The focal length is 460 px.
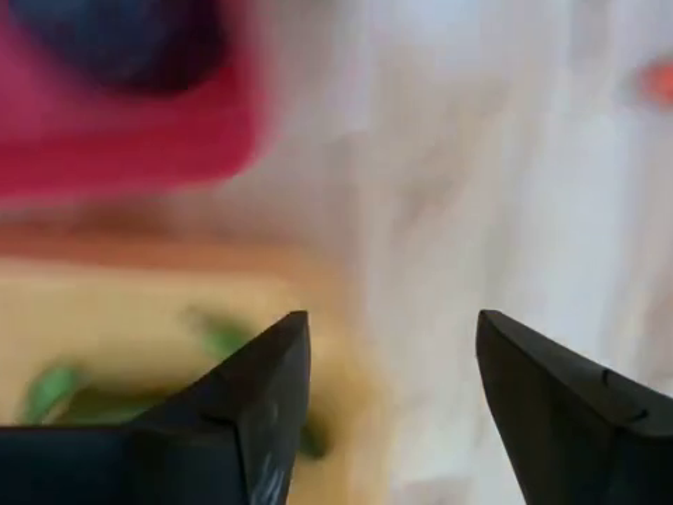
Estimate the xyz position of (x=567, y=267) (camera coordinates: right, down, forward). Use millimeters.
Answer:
(110, 7, 212)

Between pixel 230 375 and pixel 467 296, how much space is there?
0.546 ft

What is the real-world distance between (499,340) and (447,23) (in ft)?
0.42

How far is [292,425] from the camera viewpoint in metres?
0.09

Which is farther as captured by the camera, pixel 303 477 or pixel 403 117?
pixel 303 477

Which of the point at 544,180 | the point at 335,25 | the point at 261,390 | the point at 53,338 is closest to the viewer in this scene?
the point at 261,390

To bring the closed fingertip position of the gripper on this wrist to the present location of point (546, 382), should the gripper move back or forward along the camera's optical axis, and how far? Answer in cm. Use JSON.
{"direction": "back", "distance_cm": 3.7}

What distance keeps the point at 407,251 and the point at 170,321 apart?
0.12 meters

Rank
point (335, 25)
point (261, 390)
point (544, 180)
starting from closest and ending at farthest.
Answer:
point (261, 390), point (335, 25), point (544, 180)

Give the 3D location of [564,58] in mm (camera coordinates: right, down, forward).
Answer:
(87, -74, 170)

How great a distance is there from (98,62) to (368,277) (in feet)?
0.44

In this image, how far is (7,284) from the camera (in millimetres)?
205

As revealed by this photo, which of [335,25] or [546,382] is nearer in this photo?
[546,382]

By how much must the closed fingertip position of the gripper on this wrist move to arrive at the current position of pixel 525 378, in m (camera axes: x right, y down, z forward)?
(0.019, 0.003, -0.030)

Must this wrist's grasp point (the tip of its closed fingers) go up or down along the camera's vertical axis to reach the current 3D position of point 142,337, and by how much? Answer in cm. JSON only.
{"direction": "down", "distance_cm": 2.1}

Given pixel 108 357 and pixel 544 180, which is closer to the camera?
pixel 544 180

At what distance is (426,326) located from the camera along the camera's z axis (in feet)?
0.74

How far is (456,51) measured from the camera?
0.554ft

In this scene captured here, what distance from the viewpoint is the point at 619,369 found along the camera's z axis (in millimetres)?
241

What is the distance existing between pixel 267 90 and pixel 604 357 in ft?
0.71

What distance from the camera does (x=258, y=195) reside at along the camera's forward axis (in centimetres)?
19.3

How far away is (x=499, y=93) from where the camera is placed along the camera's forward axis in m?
0.18

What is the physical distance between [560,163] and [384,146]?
7.5 cm

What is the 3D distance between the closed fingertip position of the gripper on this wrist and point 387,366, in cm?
13.4

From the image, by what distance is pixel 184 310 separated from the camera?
0.21 metres

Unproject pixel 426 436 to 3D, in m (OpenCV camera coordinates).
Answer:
(0.053, 0.107, 0.260)

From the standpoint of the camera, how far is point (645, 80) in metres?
0.17
